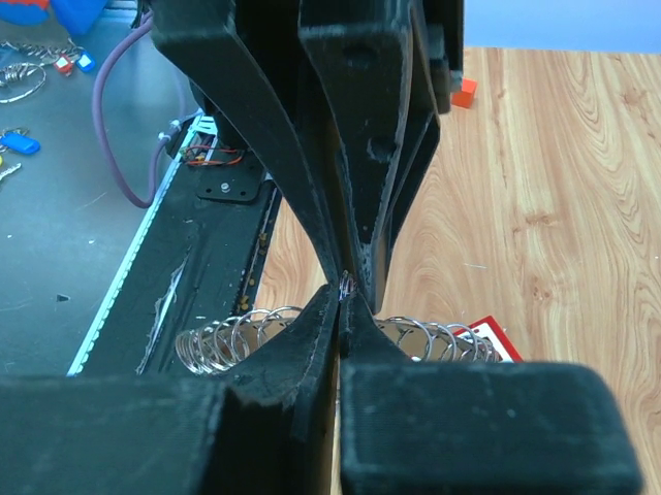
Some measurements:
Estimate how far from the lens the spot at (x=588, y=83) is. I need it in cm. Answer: 58.2 centimetres
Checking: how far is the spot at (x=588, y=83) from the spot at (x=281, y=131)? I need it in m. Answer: 0.624 metres
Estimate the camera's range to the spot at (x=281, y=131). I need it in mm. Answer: 118 millimetres
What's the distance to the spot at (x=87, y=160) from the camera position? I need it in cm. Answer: 55.9 centimetres
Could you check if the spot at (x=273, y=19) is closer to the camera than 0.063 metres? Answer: no
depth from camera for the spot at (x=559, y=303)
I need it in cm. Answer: 40.7 centimetres
